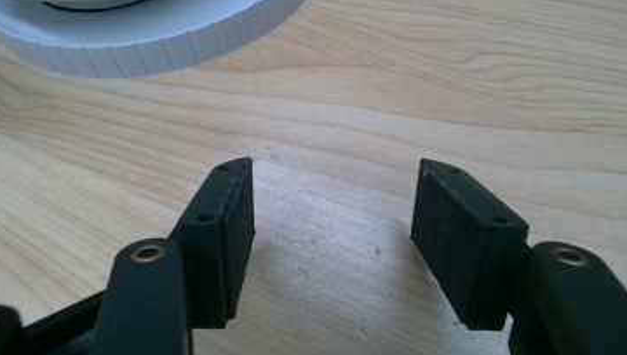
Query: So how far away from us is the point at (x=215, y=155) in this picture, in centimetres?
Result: ~13.0cm
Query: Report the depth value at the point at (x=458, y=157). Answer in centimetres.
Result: ~12.7cm
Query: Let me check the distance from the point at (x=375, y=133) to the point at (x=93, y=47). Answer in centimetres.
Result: ~11.0cm
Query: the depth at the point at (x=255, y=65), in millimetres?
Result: ~153mm
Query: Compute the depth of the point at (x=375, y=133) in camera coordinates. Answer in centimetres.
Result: ~13.3cm
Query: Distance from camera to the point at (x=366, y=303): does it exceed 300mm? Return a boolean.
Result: False
